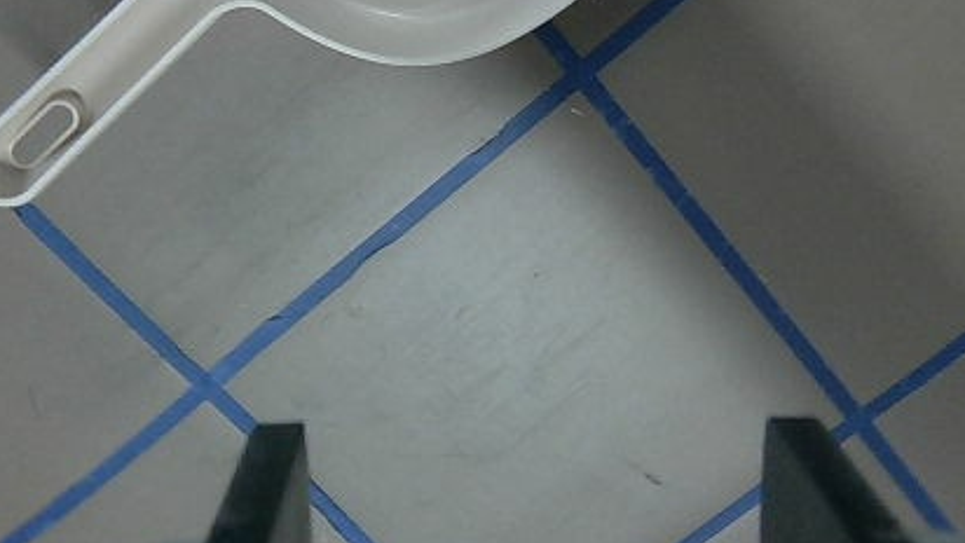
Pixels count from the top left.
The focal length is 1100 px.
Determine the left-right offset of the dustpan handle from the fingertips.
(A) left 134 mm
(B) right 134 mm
A
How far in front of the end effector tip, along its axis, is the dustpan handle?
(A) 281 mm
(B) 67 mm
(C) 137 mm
A
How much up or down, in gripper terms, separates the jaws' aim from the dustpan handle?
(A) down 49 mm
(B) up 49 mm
B
